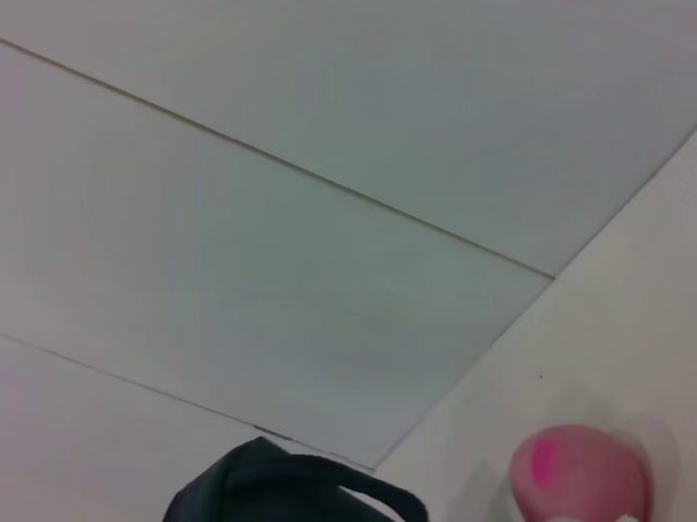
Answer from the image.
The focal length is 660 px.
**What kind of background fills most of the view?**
Plain, pale panels with thin seams

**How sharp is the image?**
It is a little soft and grainy, with fine detail smoothed away.

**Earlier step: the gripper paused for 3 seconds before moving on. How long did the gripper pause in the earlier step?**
The gripper paused for 3 seconds.

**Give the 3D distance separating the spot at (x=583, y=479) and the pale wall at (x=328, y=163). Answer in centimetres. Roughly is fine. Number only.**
25

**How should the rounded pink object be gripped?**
Gently, around its rounded sides

